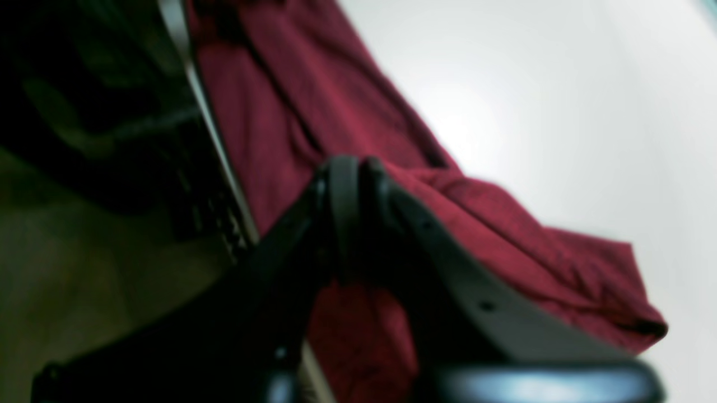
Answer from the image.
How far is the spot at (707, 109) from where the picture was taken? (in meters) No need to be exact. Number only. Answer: 0.30
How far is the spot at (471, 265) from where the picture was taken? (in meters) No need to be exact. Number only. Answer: 0.07
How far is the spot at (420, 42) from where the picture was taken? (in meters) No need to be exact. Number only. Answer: 0.29
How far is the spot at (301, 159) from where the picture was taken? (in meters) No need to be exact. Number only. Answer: 0.24
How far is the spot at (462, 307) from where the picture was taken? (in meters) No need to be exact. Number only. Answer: 0.05
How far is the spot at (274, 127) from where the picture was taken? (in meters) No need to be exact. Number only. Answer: 0.25
